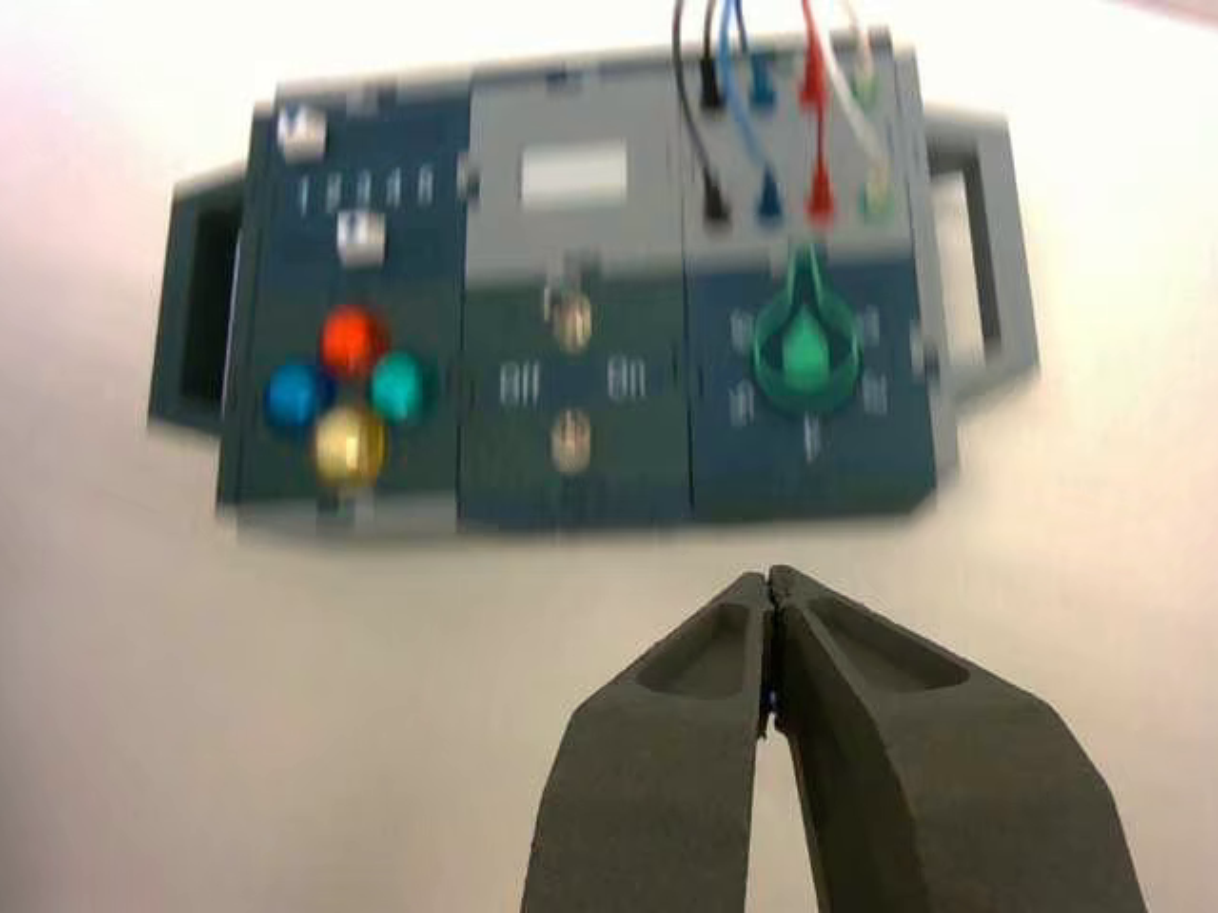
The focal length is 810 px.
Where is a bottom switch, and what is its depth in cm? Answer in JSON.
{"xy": [571, 442], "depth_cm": 33.7}
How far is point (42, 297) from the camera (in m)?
0.473
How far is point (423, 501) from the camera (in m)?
0.337
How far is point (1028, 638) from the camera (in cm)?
38.8
